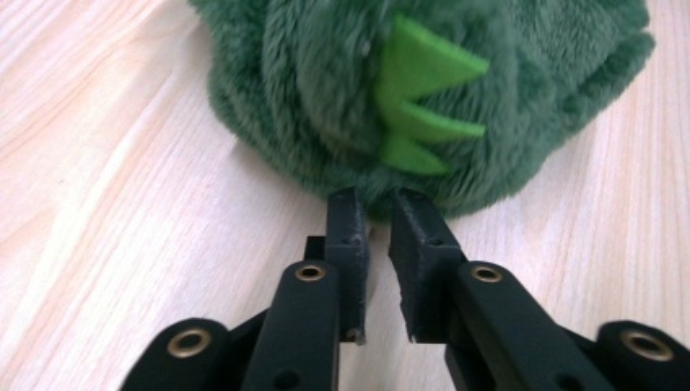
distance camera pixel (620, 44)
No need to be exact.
Somewhere near 11 cm.
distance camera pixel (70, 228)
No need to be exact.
Somewhere near 12 cm.
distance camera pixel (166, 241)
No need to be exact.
Somewhere near 12 cm.
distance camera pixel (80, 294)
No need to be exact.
Somewhere near 11 cm.
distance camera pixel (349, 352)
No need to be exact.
Somewhere near 11 cm.
